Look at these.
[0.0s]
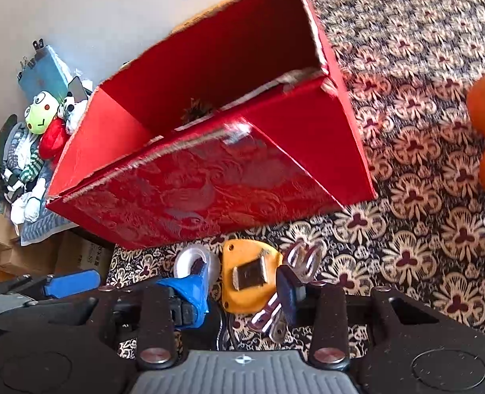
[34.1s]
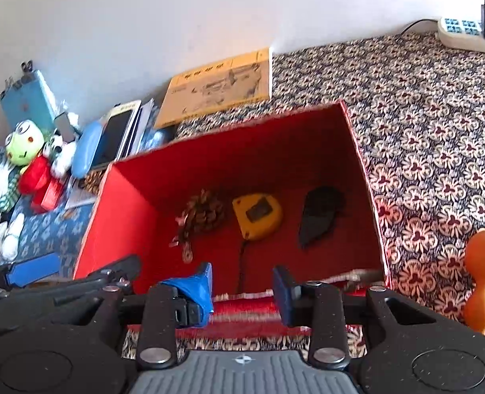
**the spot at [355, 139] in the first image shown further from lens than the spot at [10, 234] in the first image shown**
no

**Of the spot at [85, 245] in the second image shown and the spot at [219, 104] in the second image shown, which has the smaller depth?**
the spot at [85, 245] in the second image shown

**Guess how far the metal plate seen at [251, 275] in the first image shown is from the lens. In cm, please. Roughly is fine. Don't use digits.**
twenty-two centimetres

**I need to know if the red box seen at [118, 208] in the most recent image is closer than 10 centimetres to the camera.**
no

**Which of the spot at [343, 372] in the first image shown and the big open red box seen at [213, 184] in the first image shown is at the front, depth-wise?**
the spot at [343, 372] in the first image shown

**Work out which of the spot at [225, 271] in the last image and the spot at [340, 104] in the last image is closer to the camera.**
the spot at [340, 104] in the last image

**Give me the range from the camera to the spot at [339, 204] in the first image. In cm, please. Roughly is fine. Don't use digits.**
twenty-two centimetres

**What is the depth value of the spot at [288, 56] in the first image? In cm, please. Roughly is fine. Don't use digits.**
thirty-one centimetres

